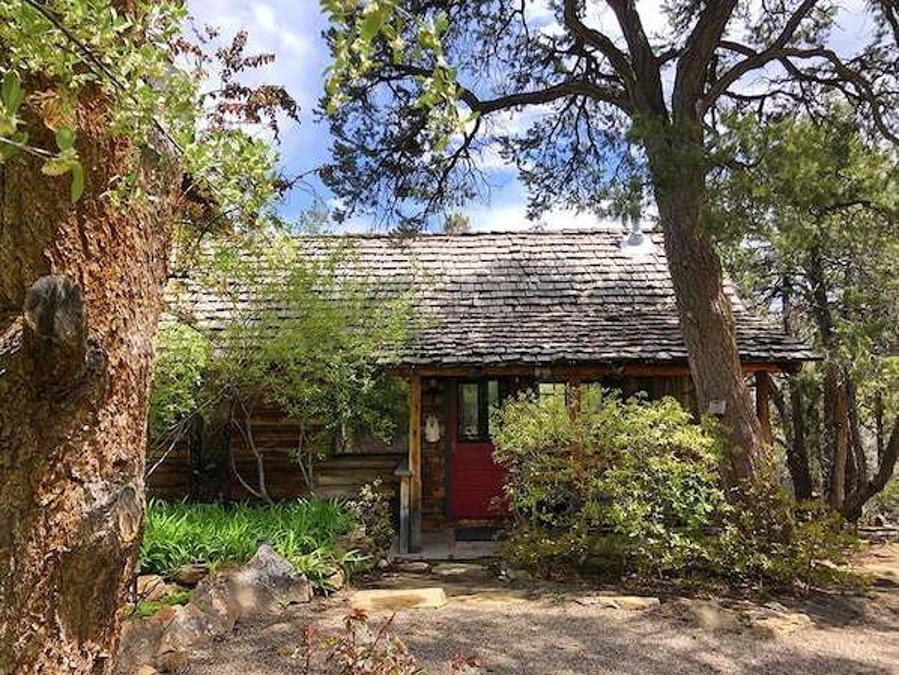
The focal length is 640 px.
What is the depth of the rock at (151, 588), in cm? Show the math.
Endpoints: (135, 589), (168, 589)
Actual span ≈ 29.9 cm
Span in pixels = 168 − 135 = 33 px
Distance = focal length × actual span ÷ span in pixels = 640 × 29.9 ÷ 33 = 579.9 cm
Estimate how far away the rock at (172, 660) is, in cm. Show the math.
Endpoints: (155, 662), (188, 660)
Actual span ≈ 21.6 cm
Span in pixels = √((188 − 155)² + (662 − 660)²) = 33 px
Distance = focal length × actual span ÷ span in pixels = 640 × 21.6 ÷ 33 = 418.9 cm
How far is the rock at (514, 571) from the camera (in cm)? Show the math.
Endpoints: (499, 570), (530, 576)
Actual span ≈ 35.1 cm
Span in pixels = √((530 − 499)² + (576 − 570)²) = 32 px
Distance = focal length × actual span ÷ span in pixels = 640 × 35.1 ÷ 32 = 702.0 cm
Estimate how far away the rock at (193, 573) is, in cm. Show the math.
Endpoints: (172, 574), (209, 574)
Actual span ≈ 34.7 cm
Span in pixels = 209 − 172 = 37 px
Distance = focal length × actual span ÷ span in pixels = 640 × 34.7 ÷ 37 = 600.2 cm
